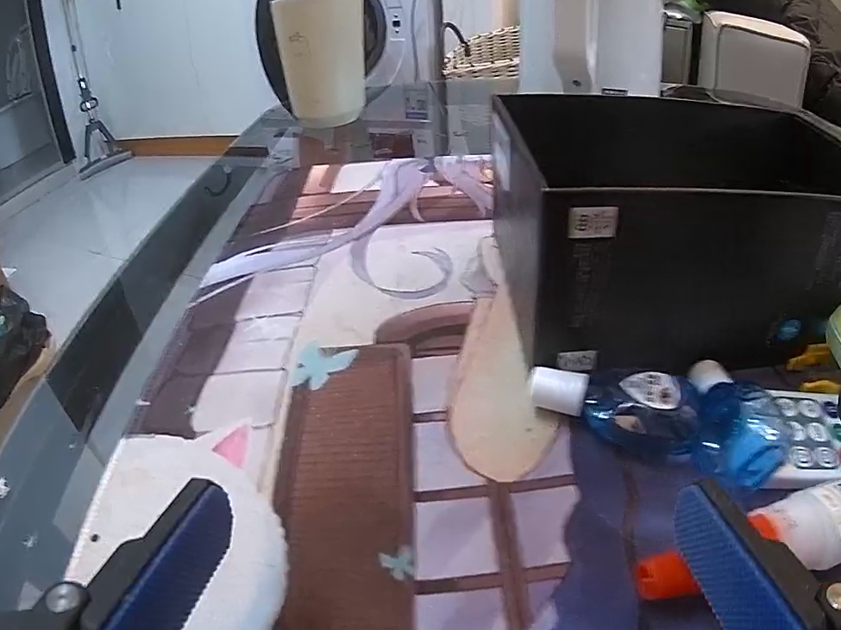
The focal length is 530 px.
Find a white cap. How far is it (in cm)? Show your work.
Pixel: (560, 392)
Edge pixels: (528, 386), (584, 395)
Size in the image = √((584 − 528)² + (395 − 386)²) = 57 px
True size ≈ 1.8 cm
Distance = focal length × true size ÷ size in the image = 530 × 1.8 ÷ 57 = 16.7 cm
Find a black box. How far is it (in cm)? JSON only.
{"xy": [665, 232], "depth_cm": 14.4}
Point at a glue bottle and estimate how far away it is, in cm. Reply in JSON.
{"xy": [828, 524], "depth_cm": 10.6}
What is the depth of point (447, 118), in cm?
44.7
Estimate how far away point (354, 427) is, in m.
0.171
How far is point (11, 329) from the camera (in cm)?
44.3
